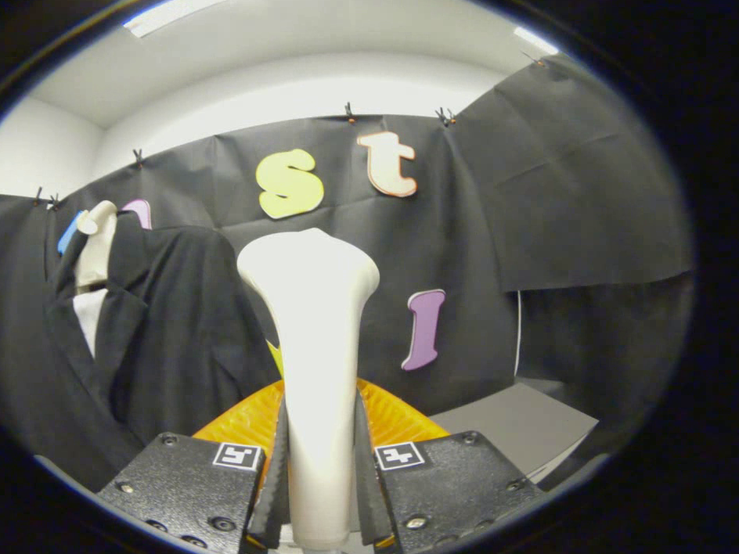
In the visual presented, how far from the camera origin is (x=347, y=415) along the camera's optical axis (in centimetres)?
9.9

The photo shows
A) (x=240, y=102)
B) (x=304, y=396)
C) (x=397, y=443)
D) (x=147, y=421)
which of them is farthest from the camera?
(x=240, y=102)

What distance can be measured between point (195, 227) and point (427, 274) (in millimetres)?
645

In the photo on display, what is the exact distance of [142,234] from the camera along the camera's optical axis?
21.4cm

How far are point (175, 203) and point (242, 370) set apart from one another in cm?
72.2

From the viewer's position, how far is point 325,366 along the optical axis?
0.11 metres

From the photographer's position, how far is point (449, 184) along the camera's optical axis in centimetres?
77.5

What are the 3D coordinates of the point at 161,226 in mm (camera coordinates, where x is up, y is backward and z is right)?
(192, -580, -645)

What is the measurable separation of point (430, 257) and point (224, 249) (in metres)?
0.62

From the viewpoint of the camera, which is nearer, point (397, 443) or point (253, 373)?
point (397, 443)

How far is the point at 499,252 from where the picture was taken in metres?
0.75

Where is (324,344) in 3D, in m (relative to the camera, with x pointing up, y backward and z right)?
(-0.037, -0.114, -0.020)

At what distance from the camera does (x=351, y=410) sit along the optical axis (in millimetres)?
103

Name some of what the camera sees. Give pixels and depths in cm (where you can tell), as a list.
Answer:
- grey tabletop [517,426]
- white steamer handle [311,370]: 10.7 cm

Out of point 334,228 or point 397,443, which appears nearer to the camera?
point 397,443

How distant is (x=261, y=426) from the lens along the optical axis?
7.9cm

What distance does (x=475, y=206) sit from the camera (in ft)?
2.51

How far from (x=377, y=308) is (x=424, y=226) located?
320mm
